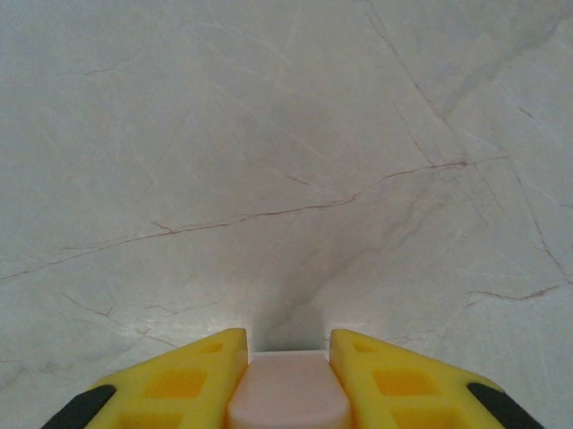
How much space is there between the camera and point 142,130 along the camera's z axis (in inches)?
4.30

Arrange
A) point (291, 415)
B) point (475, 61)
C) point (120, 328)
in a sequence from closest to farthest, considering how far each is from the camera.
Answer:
1. point (291, 415)
2. point (475, 61)
3. point (120, 328)

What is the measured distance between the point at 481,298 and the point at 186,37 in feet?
0.418

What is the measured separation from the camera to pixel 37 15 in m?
0.102

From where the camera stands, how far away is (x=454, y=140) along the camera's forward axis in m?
0.109

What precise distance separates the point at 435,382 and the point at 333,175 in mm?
66

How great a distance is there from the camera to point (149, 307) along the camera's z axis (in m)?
0.122

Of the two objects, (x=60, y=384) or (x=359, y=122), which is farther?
(x=60, y=384)

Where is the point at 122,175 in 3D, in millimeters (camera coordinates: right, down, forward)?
(-51, -13, 112)

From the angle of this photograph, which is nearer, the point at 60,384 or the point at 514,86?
the point at 514,86

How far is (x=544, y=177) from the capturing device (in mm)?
111

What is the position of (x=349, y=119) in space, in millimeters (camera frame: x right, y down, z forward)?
(21, -30, 108)

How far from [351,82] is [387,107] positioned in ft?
0.044

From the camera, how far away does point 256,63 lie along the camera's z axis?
0.105 metres

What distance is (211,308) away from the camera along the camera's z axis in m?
0.122

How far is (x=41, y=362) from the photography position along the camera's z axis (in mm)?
127
